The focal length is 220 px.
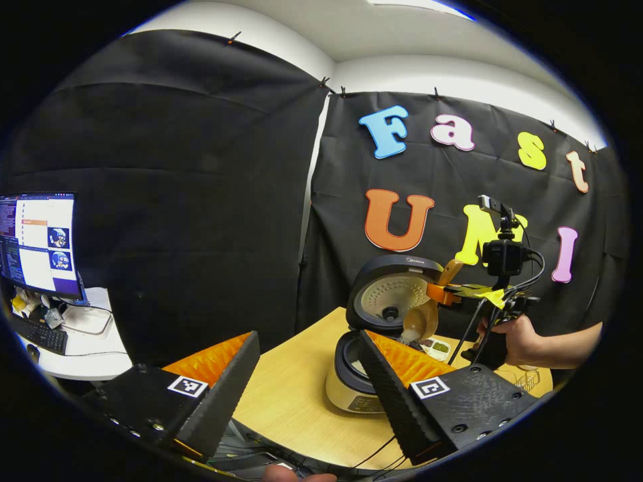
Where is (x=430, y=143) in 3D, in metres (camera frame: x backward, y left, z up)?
(-0.815, -0.512, 0.522)

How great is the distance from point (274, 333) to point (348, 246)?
2.161 feet

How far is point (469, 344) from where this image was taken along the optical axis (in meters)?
0.60

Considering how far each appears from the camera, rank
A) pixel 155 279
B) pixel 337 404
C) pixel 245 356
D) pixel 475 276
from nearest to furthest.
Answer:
pixel 245 356
pixel 337 404
pixel 155 279
pixel 475 276

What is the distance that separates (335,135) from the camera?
1.01 meters

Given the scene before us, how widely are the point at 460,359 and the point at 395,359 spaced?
2.292 ft

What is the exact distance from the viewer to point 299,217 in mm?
1026

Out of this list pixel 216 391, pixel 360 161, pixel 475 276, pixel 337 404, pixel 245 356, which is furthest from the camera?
pixel 360 161

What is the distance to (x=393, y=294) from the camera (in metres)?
0.43

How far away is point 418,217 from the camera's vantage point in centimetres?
86.9

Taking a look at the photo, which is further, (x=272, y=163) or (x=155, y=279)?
(x=272, y=163)

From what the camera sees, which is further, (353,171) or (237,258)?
(353,171)

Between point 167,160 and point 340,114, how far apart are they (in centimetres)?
92.6

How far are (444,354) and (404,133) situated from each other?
3.534ft

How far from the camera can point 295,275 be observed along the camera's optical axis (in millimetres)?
1088

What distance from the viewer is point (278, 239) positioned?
0.95 m

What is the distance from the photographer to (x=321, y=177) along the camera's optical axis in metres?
1.03

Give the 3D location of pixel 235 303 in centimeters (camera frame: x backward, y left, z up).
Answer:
(-82.7, 36.8, -30.3)

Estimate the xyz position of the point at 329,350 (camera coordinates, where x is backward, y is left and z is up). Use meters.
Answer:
(-0.559, -0.024, -0.369)

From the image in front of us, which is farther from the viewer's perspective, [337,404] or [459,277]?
[459,277]

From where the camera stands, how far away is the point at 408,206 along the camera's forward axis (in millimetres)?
891

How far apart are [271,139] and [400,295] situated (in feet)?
2.68

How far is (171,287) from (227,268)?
0.804 feet
